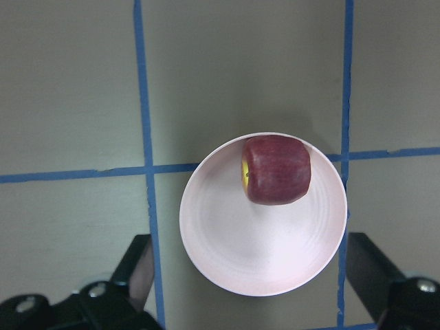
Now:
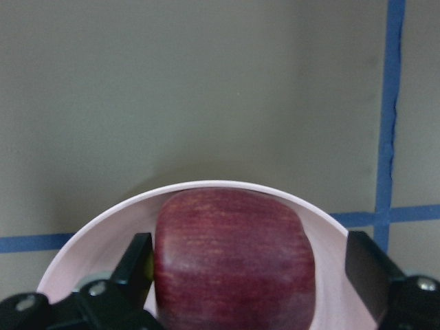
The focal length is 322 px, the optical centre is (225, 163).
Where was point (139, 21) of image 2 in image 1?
[230, 64]
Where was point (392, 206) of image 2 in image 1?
[349, 151]
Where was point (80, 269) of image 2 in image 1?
[202, 178]
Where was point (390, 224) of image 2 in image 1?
[349, 161]
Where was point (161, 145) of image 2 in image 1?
[238, 121]
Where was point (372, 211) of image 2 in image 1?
[340, 153]
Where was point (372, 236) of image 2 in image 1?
[340, 167]
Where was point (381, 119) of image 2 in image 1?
[342, 108]
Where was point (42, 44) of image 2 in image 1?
[187, 75]
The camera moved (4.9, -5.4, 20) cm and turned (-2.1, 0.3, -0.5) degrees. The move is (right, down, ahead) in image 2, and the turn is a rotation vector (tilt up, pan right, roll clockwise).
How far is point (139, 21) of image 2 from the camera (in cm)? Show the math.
Match in image 1: (230, 64)
Lens distortion: small
Without the rotation = (230, 64) rotated by (2.1, -0.3, 0.5) degrees = (229, 51)
Disparity in x = 229 − 139 = 90 px
Pixels from centre = 229 − 225 = 4 px
Depth = (focal length × move right − pixels from centre × move ahead) ÷ disparity = (322 × 4.9 − 4 × 20) ÷ 90 = (1577.8 − 80) ÷ 90 = 1497.8 ÷ 90 = 16.6 cm
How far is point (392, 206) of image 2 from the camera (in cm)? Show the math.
Match in image 1: (349, 151)
Lens distortion: small
Without the rotation = (349, 151) rotated by (2.1, -0.3, 0.5) degrees = (347, 140)
Disparity in y = 140 − 206 = -66 px
Pixels from centre = 140 − 163 = -23 px
Depth = (focal length × move down − pixels from centre × move ahead) ÷ disparity = (322 × (-5.4) − (-23) × 20) ÷ (-66) = (-1738.8 − (-460)) ÷ (-66) = -1278.8 ÷ (-66) = 19.4 cm
